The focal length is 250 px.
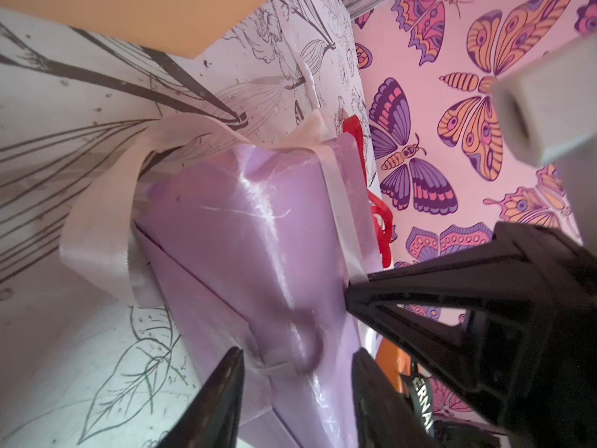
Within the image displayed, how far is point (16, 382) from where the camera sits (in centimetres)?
8.5

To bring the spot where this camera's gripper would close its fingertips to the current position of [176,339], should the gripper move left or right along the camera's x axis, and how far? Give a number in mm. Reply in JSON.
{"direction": "left", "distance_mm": 65}

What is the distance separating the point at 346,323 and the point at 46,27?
17.9 cm

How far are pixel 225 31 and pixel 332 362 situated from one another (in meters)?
0.166

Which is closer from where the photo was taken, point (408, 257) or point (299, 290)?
point (299, 290)

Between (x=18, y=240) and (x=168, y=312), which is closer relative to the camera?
(x=18, y=240)

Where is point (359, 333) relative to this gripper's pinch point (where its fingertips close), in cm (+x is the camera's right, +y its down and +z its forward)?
(3.4, 1.0, 4.9)

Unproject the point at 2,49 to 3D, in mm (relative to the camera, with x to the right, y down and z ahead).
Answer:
(-107, -59, 90)

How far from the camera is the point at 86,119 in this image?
0.110 metres

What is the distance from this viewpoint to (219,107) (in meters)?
0.179

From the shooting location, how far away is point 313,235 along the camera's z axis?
10.9 cm

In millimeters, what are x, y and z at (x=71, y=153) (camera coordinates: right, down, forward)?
(-94, -27, 104)

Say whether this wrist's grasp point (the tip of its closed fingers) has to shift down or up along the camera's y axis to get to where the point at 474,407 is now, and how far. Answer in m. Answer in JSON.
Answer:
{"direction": "down", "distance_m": 0.028}

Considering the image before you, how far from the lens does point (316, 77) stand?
0.344 m

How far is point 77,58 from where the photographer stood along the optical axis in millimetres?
109

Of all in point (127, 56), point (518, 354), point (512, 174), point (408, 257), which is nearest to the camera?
point (518, 354)

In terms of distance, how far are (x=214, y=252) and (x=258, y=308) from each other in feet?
0.081

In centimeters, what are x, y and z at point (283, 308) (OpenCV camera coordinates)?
(-0.6, 2.8, 9.0)

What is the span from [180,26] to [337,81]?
35.4 centimetres

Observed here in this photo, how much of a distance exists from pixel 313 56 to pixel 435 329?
0.345 metres

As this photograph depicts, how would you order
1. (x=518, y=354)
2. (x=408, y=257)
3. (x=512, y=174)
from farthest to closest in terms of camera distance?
(x=408, y=257) → (x=512, y=174) → (x=518, y=354)

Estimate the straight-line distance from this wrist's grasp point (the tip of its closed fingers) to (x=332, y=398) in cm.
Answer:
2.5

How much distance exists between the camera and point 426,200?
0.596m

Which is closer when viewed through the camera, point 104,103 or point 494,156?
point 104,103

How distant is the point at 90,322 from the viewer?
0.339 feet

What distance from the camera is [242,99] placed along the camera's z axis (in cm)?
20.2

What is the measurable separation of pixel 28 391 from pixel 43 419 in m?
0.011
